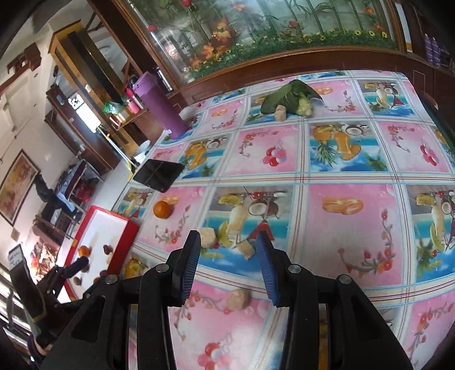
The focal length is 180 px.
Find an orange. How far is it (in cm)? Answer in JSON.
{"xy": [161, 208], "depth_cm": 28.6}
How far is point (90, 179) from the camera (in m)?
3.313
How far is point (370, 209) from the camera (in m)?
0.153
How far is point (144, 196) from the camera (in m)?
0.385
